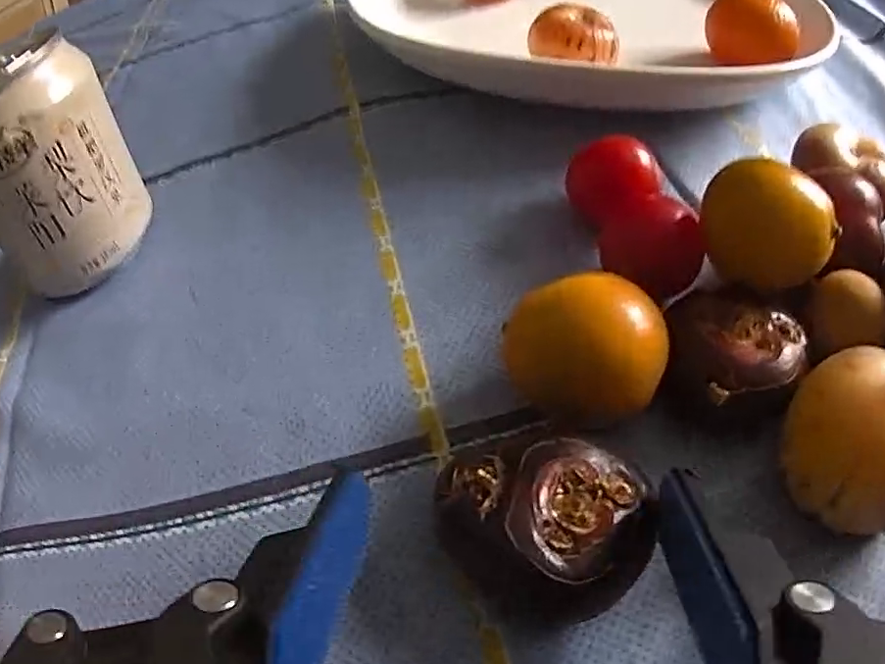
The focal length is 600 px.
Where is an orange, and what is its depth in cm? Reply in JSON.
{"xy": [588, 336], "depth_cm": 13.2}
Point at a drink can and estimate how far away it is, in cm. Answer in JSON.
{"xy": [32, 137], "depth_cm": 13.9}
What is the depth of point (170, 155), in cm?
23.9
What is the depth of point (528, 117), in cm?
24.0
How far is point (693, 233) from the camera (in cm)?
16.2
